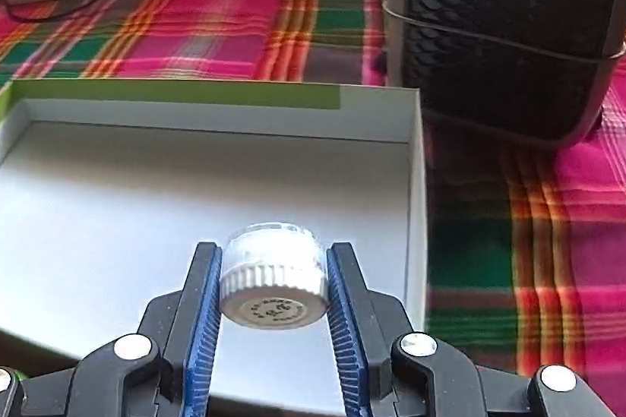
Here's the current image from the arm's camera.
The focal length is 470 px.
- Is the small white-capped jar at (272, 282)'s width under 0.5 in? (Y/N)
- N.
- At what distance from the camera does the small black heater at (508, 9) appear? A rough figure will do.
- 18 cm.
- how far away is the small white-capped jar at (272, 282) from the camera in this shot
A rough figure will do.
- 10 cm.
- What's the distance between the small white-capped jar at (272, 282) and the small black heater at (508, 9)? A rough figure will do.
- 15 cm.
